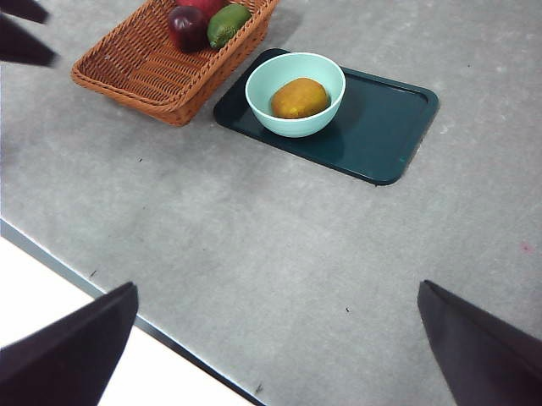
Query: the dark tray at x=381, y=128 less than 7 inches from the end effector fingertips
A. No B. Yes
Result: A
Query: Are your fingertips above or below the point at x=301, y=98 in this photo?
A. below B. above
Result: A
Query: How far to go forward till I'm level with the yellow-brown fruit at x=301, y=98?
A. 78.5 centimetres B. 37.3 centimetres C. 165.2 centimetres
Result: B
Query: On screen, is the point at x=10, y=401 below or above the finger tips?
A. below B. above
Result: A
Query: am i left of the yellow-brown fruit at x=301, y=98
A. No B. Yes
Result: B
